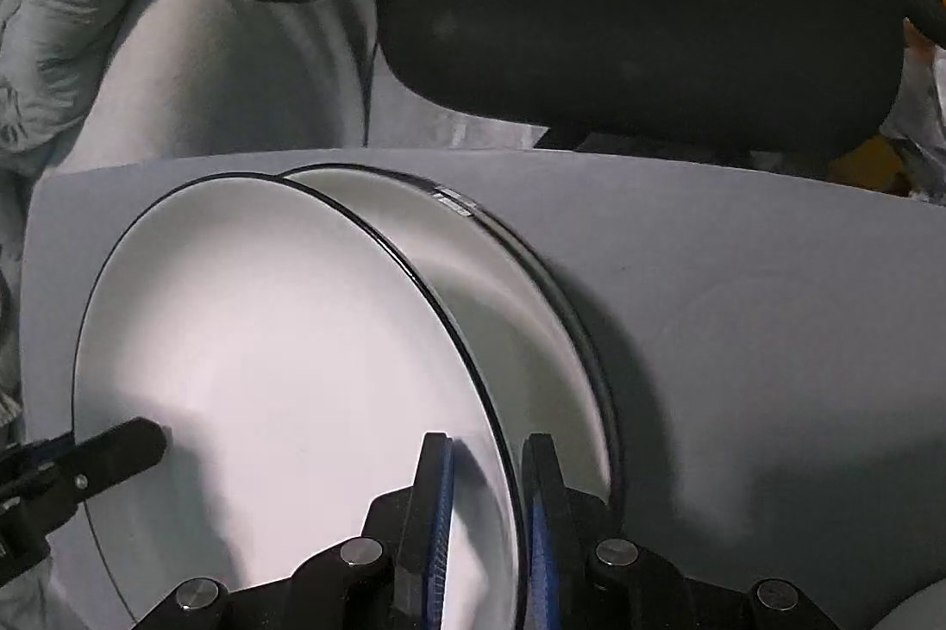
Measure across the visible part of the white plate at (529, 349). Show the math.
Actual size ~ 10.5 cm
Edge pixels: (375, 170), (616, 482)
Size in the image = sqrt((616 - 375)**2 + (482 - 170)**2) = 394 px
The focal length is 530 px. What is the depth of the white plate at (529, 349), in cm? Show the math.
Distance from the camera = focal length * actual size / size in the image = 530 * 10.5 / 394 = 14.1 cm
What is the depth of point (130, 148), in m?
0.607
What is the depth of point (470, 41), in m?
0.392
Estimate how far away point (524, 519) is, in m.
0.106
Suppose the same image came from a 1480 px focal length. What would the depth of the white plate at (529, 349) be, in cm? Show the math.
Distance from the camera = focal length * actual size / size in the image = 1480 * 10.5 / 394 = 39.4 cm
